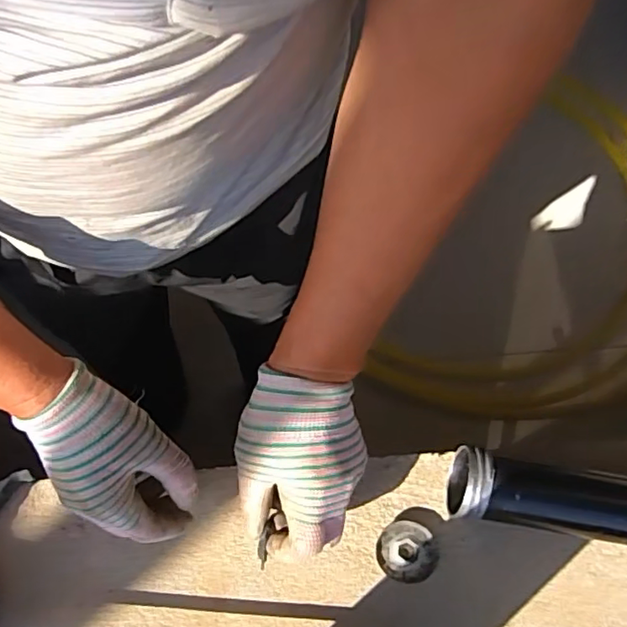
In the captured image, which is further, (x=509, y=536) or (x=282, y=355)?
(x=509, y=536)

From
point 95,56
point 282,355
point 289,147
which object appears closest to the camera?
point 95,56

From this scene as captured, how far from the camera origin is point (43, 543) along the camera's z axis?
423mm

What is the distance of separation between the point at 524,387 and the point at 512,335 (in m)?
0.233

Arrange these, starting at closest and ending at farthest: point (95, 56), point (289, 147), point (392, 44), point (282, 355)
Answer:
1. point (95, 56)
2. point (392, 44)
3. point (282, 355)
4. point (289, 147)

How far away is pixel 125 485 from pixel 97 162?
197 mm

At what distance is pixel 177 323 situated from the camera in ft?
3.428

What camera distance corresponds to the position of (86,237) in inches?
15.02

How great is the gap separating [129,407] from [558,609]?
0.368 m

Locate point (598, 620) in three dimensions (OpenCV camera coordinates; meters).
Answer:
(0.221, 0.243, 0.438)

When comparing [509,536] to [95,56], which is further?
[509,536]

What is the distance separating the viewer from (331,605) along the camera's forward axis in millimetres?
425

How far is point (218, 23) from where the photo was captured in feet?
0.839

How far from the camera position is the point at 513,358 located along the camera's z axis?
2667 millimetres

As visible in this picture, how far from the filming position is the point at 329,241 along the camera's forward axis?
36.0 cm

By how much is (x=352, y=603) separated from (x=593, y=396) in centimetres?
155.7

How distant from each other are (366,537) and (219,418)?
0.663 m

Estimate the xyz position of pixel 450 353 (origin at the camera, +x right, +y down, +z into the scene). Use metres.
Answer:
(0.633, 0.226, 2.866)

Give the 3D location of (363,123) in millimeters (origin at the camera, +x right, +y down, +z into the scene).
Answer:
(22, -93, 329)

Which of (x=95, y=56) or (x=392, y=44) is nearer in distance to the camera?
(x=95, y=56)

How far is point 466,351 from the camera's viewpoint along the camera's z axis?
282.2cm

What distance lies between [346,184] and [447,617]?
336 mm

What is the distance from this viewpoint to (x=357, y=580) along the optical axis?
435 millimetres
